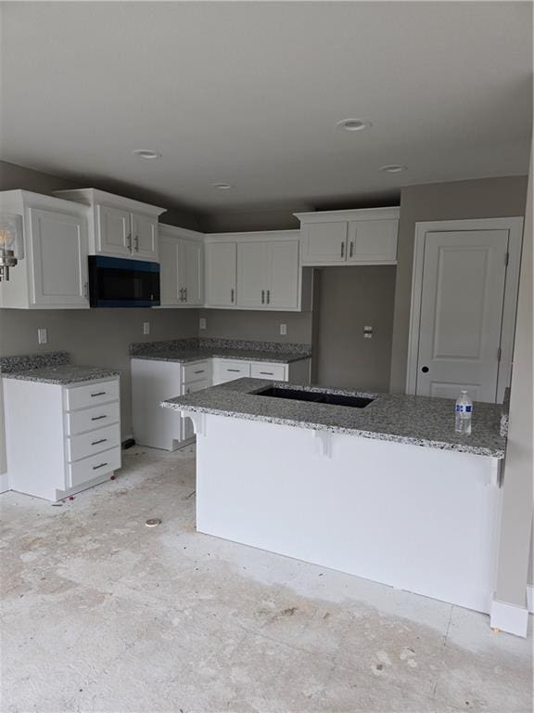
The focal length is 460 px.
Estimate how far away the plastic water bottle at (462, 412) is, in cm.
214.5
